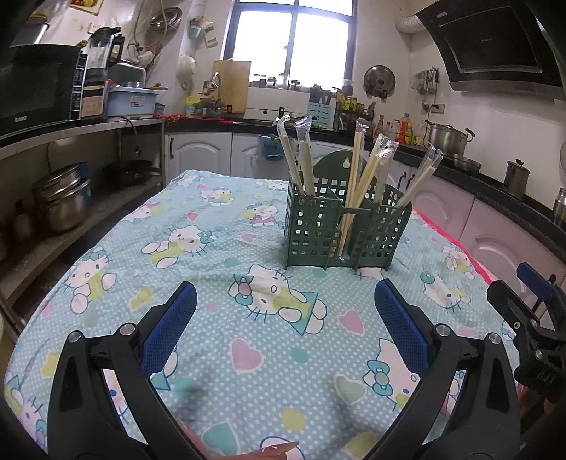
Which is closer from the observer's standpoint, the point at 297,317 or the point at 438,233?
the point at 297,317

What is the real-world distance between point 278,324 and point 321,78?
1923 mm

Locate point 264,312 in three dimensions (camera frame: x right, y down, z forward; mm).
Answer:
(-19, 93, 221)

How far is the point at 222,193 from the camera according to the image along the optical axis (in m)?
0.534

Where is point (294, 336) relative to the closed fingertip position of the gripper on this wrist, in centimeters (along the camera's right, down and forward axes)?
(1.2, 7.4, 6.5)

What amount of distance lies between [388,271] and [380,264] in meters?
0.018

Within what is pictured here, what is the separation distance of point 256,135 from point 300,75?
904 millimetres

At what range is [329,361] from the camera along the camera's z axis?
0.171 metres

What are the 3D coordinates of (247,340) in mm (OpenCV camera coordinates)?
(-33, 108, 184)

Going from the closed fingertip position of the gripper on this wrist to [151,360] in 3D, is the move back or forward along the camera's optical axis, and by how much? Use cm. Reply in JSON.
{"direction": "back", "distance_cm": 7.3}

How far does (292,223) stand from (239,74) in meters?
1.668

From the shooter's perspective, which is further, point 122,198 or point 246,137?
point 246,137

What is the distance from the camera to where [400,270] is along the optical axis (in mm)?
312

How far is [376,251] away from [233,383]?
26.1 cm

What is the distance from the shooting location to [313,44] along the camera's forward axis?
4.597 feet

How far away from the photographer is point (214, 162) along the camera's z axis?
1.189 metres

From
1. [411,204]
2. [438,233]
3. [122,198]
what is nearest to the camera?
[411,204]

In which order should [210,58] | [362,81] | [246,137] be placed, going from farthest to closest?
1. [362,81]
2. [210,58]
3. [246,137]

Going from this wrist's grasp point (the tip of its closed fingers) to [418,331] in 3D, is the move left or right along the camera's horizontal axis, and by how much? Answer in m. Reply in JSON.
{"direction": "right", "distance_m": 0.052}

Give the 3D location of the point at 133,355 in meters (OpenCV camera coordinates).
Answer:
(-0.048, 0.042, 0.049)

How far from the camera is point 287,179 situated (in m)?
1.253

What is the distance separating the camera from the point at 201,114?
1.449 meters

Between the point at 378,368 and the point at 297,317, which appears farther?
the point at 297,317

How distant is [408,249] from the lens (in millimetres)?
379

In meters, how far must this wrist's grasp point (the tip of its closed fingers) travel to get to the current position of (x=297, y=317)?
0.110

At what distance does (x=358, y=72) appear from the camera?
142.8cm

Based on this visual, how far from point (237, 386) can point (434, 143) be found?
3.981ft
